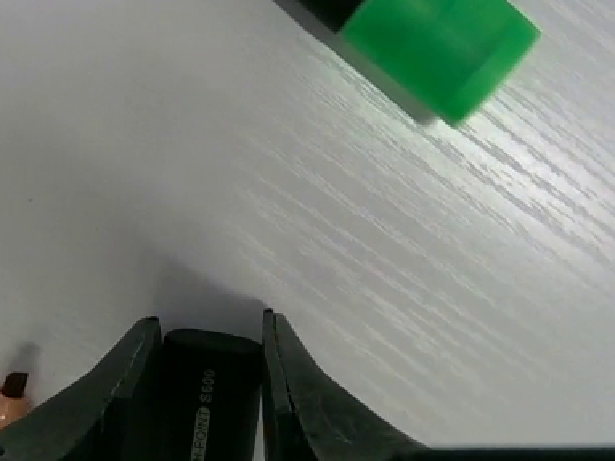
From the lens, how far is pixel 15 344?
14.3cm

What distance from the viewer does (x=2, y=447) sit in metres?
0.071

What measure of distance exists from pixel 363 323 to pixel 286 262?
24mm

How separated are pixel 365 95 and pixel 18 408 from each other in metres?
0.107

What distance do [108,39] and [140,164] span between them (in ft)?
0.091

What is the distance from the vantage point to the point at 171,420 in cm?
13.1

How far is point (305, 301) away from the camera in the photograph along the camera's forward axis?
15.0 centimetres

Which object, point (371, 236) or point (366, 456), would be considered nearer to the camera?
point (366, 456)

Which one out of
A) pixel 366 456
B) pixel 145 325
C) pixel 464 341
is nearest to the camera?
pixel 366 456

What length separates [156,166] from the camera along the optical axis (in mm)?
140

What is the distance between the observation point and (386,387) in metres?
0.157

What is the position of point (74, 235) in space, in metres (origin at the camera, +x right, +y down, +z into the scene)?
(-0.053, 0.001, 0.140)

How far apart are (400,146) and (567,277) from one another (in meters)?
0.051

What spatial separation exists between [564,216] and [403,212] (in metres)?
0.038

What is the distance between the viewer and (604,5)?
0.479ft

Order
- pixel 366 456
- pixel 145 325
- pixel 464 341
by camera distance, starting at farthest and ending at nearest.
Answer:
pixel 464 341 > pixel 145 325 > pixel 366 456

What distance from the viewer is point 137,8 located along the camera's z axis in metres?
0.133

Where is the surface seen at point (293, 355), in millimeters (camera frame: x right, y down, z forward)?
(-3, 22, 113)

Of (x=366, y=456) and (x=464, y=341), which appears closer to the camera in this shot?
(x=366, y=456)

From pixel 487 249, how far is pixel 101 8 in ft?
0.335

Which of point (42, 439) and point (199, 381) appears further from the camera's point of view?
point (199, 381)

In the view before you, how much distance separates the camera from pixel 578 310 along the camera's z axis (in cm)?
15.9

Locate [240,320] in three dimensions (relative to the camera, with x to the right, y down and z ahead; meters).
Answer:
(-0.016, 0.021, 0.149)
